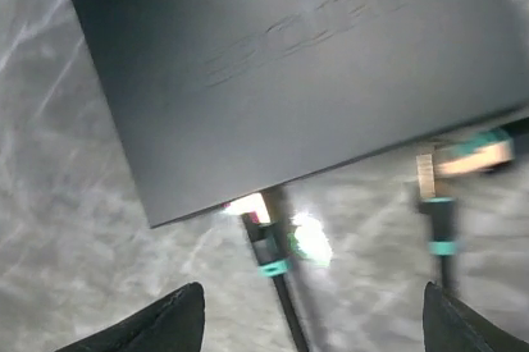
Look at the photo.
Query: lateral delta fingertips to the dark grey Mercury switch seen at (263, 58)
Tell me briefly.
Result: 0.8 in left, more or less.
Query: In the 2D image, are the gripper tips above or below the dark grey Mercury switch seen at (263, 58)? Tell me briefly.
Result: The gripper tips appear below the dark grey Mercury switch seen at (263, 58) in the 2D image.
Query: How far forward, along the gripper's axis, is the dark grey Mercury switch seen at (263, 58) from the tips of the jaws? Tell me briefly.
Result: Approximately 3.5 in.
